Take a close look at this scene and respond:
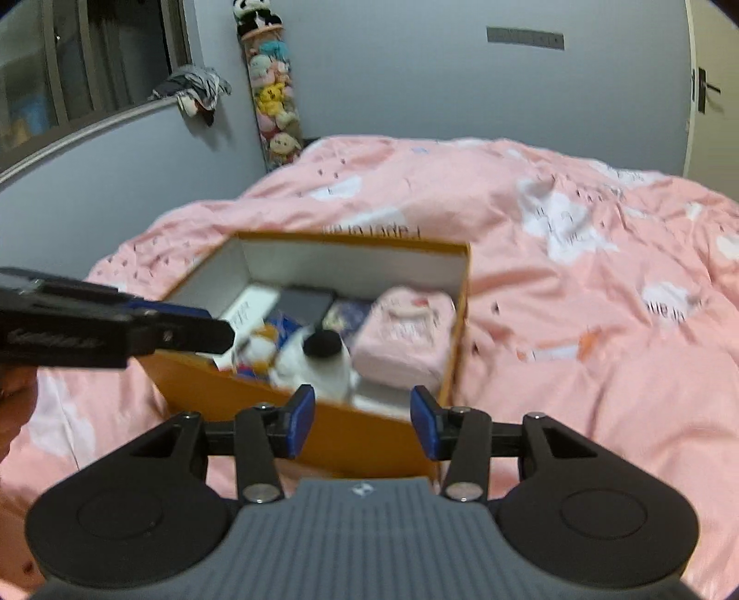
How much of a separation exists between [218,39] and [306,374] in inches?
83.66

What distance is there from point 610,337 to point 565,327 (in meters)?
0.063

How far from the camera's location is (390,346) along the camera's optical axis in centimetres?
31.9

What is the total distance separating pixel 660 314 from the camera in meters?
0.334

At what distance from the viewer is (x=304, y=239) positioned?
0.403 metres

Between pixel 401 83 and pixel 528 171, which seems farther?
pixel 401 83

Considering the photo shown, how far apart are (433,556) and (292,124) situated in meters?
2.262

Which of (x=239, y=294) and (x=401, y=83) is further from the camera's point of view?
(x=401, y=83)

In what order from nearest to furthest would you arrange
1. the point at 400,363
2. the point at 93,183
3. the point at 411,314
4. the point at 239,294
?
the point at 400,363 < the point at 411,314 < the point at 239,294 < the point at 93,183

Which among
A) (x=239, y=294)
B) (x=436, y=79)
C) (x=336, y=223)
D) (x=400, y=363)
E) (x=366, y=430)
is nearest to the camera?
(x=366, y=430)

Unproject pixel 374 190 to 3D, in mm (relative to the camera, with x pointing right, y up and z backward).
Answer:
(20, 218, -601)

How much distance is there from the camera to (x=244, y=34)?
1.500 metres

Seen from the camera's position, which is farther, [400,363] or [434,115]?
[434,115]

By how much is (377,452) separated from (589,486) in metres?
0.196

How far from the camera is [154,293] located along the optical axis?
452mm

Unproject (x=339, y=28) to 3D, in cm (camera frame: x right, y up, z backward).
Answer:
(-14.0, 165.3, -152.1)

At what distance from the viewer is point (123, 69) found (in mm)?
1733

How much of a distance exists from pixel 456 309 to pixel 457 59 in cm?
178.6

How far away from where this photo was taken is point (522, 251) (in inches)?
17.77

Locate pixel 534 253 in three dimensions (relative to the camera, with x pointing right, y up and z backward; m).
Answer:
(0.243, 0.082, -0.445)

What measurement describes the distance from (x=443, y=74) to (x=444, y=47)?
0.166 meters

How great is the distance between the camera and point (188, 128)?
4.714ft

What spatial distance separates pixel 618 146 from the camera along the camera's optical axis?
136.5 cm
